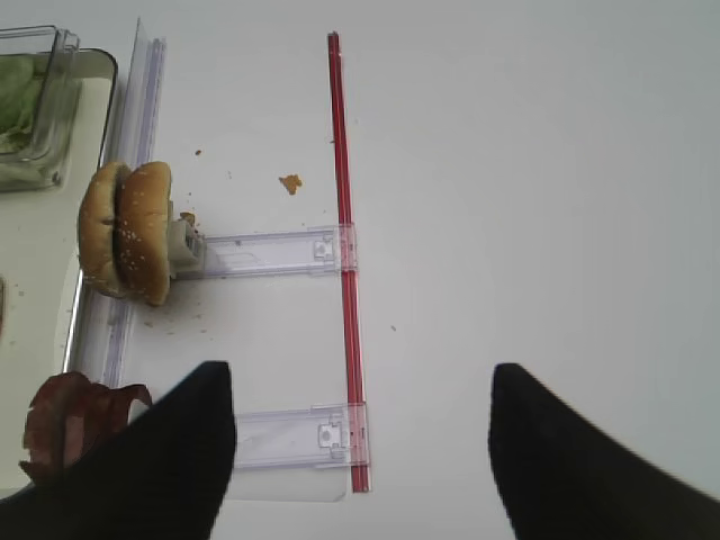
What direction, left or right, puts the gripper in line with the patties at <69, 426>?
left
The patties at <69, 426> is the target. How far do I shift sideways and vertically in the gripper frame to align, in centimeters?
left: 15.6, down: 12.1
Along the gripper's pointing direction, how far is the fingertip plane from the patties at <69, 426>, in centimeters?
14.3
